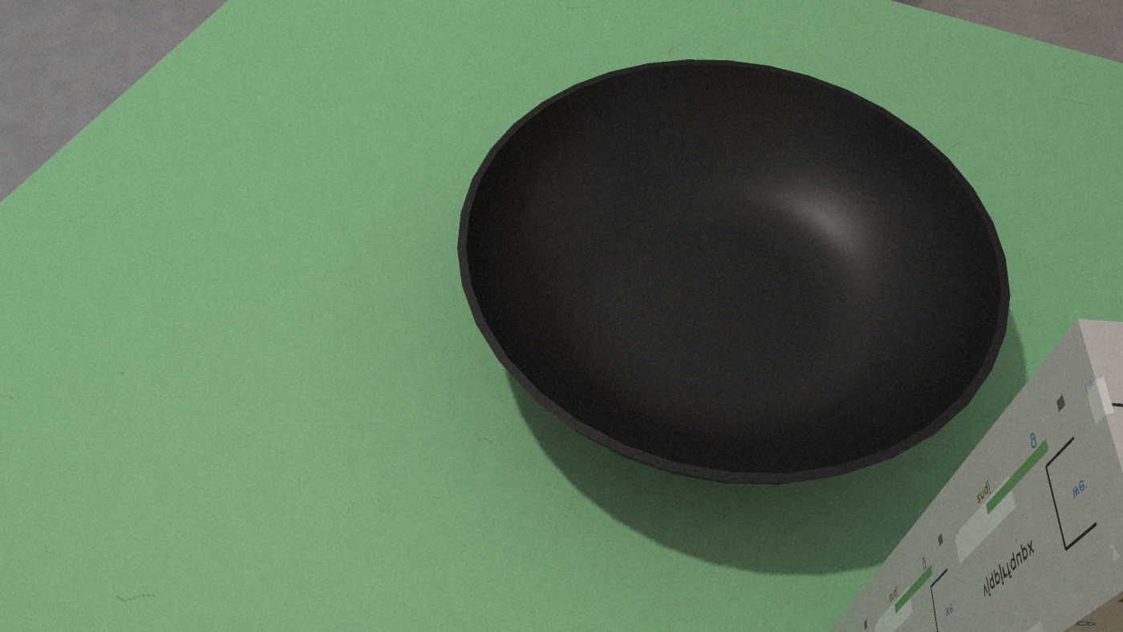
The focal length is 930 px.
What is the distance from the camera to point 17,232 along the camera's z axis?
0.368 meters

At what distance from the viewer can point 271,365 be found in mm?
333

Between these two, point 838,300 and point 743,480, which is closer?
point 743,480

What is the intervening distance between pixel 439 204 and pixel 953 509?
249 millimetres

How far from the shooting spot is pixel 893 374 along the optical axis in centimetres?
31.7

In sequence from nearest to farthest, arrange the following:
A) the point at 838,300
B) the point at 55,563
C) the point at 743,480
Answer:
the point at 743,480 < the point at 55,563 < the point at 838,300

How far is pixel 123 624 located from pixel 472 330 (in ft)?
0.483

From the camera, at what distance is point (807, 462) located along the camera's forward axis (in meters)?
0.287

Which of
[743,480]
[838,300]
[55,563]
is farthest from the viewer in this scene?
[838,300]

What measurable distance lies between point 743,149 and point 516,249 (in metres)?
0.107

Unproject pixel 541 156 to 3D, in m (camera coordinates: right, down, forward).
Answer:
(-0.008, -0.061, 0.357)

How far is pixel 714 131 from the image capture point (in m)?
0.378

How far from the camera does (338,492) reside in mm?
305

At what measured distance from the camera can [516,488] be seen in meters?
0.306

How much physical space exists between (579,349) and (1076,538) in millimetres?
207

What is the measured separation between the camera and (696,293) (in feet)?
1.148

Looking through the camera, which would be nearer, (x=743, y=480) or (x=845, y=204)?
(x=743, y=480)

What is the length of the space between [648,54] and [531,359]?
19.6 cm

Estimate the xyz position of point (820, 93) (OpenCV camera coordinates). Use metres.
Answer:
(0.102, -0.087, 0.364)

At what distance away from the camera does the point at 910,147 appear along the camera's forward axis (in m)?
0.349

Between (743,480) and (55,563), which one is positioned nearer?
(743,480)

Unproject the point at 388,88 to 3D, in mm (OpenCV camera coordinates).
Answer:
(-79, -103, 421)

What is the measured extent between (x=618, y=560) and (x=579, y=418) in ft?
0.153
